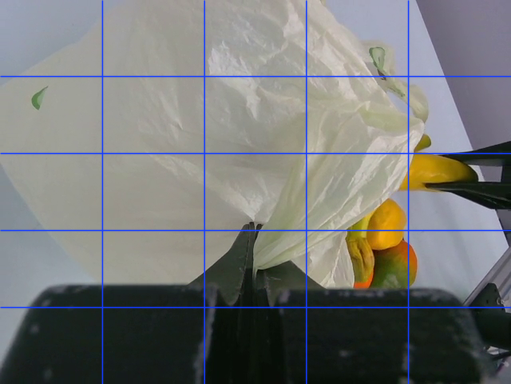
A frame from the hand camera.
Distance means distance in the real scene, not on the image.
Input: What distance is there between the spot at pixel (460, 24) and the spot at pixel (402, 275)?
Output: Around 0.587 m.
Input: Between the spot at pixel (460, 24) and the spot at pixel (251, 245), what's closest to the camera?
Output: The spot at pixel (251, 245), it seems.
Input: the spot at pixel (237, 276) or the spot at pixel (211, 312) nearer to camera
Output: The spot at pixel (211, 312).
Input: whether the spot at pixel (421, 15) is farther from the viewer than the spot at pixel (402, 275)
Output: Yep.
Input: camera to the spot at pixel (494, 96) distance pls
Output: About 0.667 m from the camera.
